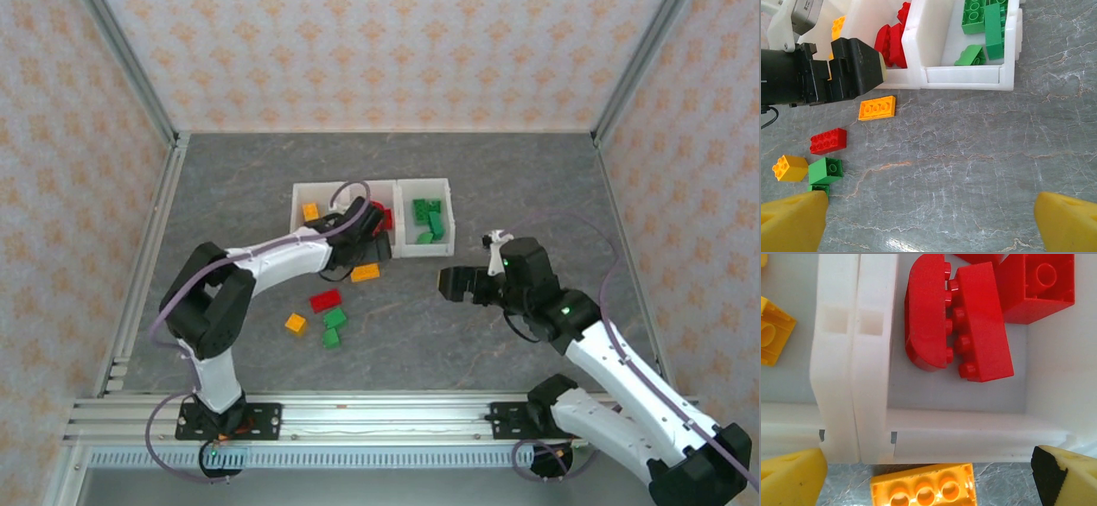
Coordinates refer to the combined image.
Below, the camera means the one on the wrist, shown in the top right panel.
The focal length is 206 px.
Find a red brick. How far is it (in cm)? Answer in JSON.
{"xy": [829, 141], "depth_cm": 34.0}
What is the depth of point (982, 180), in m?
0.239
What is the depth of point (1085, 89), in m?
0.222
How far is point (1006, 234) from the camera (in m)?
0.213
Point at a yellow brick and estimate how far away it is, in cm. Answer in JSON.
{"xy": [791, 167], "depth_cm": 33.8}
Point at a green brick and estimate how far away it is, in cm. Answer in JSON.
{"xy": [825, 170], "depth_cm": 30.6}
